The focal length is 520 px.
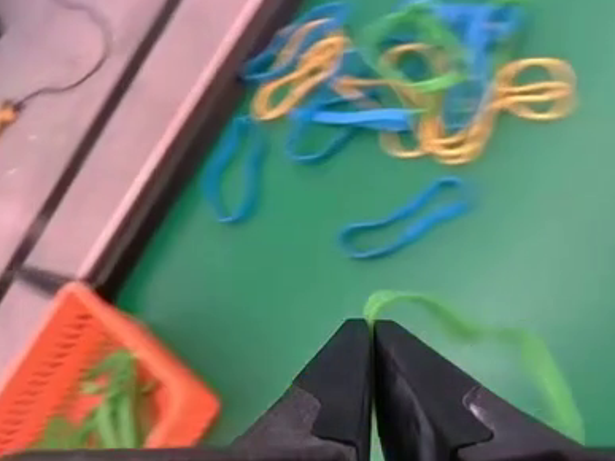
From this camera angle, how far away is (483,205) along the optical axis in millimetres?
273

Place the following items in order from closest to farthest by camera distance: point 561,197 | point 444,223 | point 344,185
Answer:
point 561,197 → point 444,223 → point 344,185

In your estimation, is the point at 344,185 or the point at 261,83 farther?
the point at 261,83

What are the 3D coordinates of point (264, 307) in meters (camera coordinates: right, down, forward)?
(-0.026, 0.047, 0.310)

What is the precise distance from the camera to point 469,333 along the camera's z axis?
25.6 centimetres

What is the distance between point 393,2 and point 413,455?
0.329m

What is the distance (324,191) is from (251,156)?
59mm

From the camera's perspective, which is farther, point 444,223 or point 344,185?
point 344,185

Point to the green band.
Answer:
(545, 375)

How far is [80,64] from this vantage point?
193.6 cm

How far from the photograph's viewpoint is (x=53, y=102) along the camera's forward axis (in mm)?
1937

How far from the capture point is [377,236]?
0.292 m

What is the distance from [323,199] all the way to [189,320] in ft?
0.379

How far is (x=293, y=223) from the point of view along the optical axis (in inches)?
12.64

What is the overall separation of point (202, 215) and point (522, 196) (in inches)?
7.99

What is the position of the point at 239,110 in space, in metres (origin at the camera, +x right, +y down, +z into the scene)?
(-0.048, -0.083, 0.366)

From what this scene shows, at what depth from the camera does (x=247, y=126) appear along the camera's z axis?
354mm

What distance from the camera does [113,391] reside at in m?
0.317
